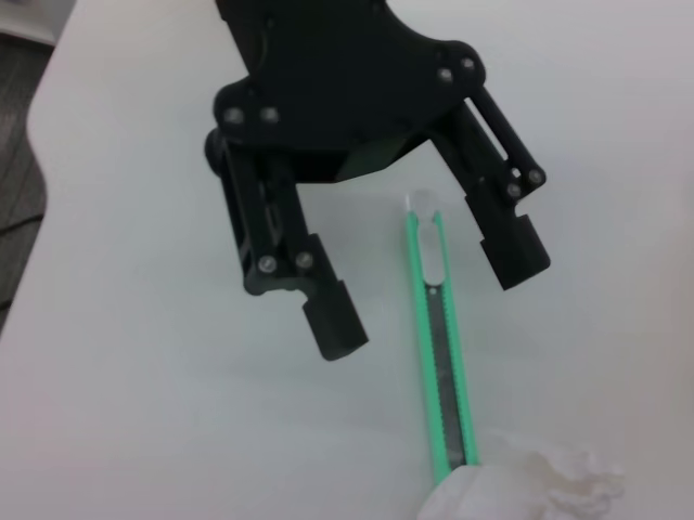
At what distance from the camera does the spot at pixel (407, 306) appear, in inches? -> Depth: 10 in.
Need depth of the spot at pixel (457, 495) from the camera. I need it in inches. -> Roughly 9 in from the viewpoint.
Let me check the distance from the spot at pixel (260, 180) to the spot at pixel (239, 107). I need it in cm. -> They're about 2 cm apart.
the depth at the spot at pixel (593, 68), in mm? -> It's 348 mm away.
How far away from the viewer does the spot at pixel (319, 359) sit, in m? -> It's roughly 0.25 m from the lens.
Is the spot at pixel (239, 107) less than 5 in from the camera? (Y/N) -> N
